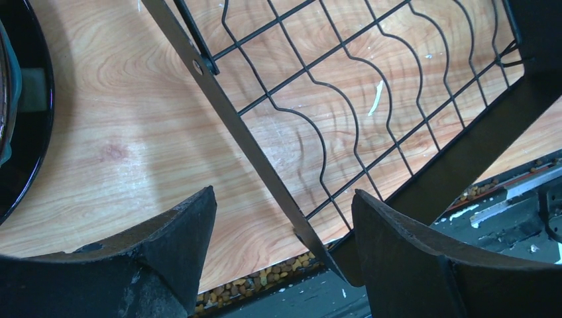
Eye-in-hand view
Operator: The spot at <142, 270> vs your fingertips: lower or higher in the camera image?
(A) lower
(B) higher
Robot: A
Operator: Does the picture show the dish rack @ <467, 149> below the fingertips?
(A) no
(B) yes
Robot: A
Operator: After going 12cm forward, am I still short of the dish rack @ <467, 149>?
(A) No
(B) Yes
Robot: A
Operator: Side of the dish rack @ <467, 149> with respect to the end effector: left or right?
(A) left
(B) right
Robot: B
